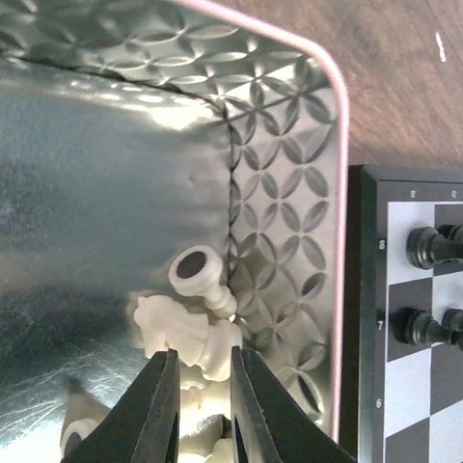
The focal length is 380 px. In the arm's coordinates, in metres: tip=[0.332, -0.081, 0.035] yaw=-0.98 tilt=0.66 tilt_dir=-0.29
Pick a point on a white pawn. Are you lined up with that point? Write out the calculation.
White pawn: at (196, 270)
Going straight down, the gripper lands at: (188, 361)
Offset right in the image: about 0.009 m
Offset up in the image: about 0.023 m
Image right, in the arm's axes = (cos(yaw), sin(yaw)) = (cos(-0.98), sin(-0.98)) = (0.557, -0.830)
Image up, in the arm's axes = (-sin(yaw), cos(yaw)) = (0.830, 0.557)
Move = offset right * image right + offset up * image up = 0.009 * (0.557, -0.830) + 0.023 * (0.830, 0.557) = (0.024, 0.005) m
New position = tip + move = (0.332, -0.081) + (0.024, 0.005) = (0.356, -0.076) m
Length of the move = sqrt(0.024^2 + 0.005^2) = 0.025 m
Lined up (within 0.02 m)? 0.025 >= 0.02, so no
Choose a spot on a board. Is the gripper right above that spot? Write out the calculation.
Board: at (419, 404)
Going straight down, the gripper lands at: (188, 361)
Offset right in the image: about 0.115 m
Offset up in the image: about -0.042 m
Image right, in the arm's axes = (cos(yaw), sin(yaw)) = (cos(-0.98), sin(-0.98)) = (0.557, -0.830)
Image up, in the arm's axes = (-sin(yaw), cos(yaw)) = (0.830, 0.557)
Move = offset right * image right + offset up * image up = 0.115 * (0.557, -0.830) + (-0.042) * (0.830, 0.557) = (0.029, -0.119) m
New position = tip + move = (0.332, -0.081) + (0.029, -0.119) = (0.361, -0.200) m
Length of the move = sqrt(0.029^2 + (-0.119)^2) = 0.122 m
Lined up (within 0.02 m)? 0.122 >= 0.02, so no
